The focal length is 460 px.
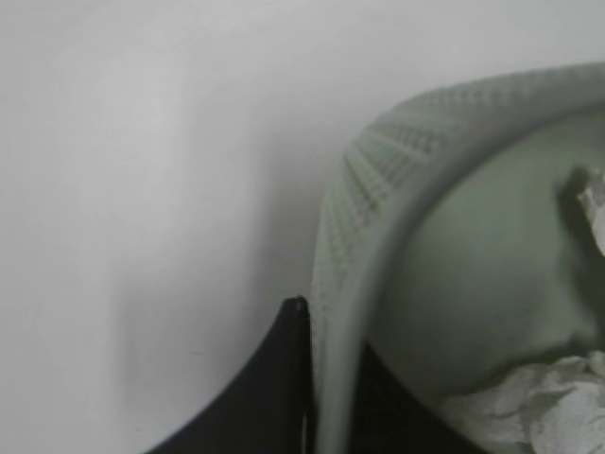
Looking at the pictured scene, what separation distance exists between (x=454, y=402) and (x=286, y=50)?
137mm

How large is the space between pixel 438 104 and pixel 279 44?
0.058m

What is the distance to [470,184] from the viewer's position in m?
0.156

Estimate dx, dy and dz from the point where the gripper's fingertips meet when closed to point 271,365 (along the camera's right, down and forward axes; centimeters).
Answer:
(-0.8, -0.5, -3.4)

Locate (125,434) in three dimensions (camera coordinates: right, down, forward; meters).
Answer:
(-0.068, 0.083, 0.177)

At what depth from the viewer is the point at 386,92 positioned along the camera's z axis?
16.2cm

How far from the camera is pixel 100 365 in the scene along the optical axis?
0.171 m

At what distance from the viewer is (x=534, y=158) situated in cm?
15.7

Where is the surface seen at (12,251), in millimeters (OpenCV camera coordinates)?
(-101, 13, 161)

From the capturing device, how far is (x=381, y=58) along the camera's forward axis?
160 millimetres

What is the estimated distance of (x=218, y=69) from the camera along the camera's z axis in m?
0.156

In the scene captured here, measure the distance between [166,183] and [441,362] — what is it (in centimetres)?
11.6

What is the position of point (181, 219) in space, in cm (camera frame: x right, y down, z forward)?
(-4.4, 0.2, 16.4)

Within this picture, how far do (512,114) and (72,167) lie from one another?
0.148 m

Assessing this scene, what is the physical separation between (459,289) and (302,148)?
0.074 m

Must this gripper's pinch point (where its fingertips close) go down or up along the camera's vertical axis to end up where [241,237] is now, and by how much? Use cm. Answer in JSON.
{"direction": "up", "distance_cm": 2.4}

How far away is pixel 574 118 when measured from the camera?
0.516ft

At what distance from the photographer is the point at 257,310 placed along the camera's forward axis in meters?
0.173

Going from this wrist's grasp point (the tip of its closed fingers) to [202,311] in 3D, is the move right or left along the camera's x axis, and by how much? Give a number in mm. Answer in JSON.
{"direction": "left", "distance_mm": 40}

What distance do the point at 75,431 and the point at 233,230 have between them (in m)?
0.097

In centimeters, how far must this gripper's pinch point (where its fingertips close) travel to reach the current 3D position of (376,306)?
4.5

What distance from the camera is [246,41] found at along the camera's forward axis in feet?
0.510
